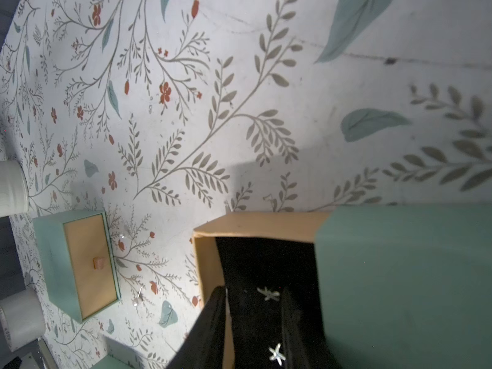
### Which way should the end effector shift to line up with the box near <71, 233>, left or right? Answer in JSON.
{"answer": "left"}

